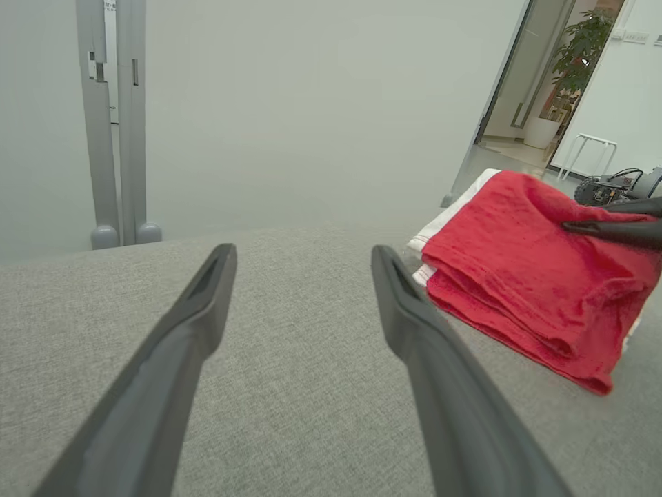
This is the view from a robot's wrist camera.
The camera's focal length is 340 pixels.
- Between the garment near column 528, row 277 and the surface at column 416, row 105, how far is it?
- 61.8 centimeters
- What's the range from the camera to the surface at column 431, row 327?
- 8.0 centimeters
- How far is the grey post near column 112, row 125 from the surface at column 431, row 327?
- 54.8 centimeters
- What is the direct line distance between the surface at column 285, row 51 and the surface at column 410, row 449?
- 59.2 centimeters
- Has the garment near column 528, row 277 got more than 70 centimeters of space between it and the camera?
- no
